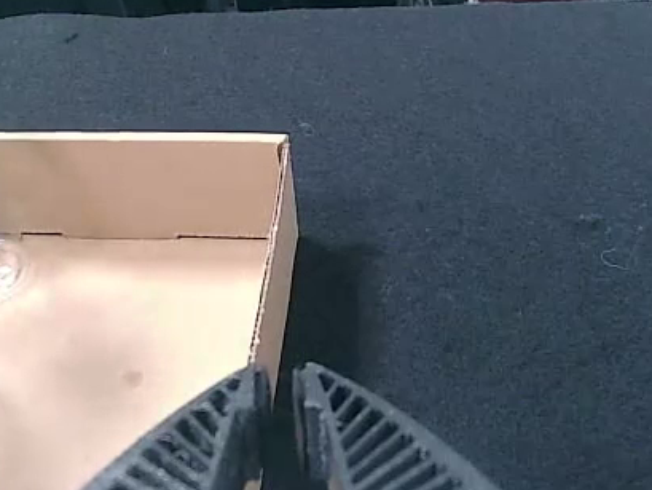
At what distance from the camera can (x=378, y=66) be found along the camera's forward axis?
1.179ft

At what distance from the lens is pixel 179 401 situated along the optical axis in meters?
0.239

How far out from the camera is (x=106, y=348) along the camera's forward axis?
25.7 cm

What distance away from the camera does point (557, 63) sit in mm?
352

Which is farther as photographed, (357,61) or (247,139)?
(357,61)

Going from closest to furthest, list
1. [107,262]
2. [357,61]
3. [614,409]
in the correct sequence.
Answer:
[614,409] < [107,262] < [357,61]

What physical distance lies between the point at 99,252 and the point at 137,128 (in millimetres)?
76

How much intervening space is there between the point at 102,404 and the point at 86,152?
0.291 feet

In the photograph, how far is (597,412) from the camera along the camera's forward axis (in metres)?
0.228

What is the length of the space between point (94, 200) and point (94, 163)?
0.020m

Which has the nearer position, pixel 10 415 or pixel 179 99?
pixel 10 415

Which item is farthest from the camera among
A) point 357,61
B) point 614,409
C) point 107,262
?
point 357,61

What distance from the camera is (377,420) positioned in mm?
116

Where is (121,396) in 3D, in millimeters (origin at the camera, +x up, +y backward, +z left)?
(-51, -243, 69)

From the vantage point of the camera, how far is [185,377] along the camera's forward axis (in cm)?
24.6

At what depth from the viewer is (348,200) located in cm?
29.8

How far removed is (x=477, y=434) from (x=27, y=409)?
5.85 inches

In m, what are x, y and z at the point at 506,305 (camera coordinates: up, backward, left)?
(-0.022, -0.258, -0.064)

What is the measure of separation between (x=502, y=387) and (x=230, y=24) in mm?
254

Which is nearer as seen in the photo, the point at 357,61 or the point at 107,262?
the point at 107,262

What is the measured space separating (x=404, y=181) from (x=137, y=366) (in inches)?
5.16

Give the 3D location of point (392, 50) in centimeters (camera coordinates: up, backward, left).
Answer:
(9.8, -36.8, -3.4)

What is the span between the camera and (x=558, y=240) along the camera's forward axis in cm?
27.6
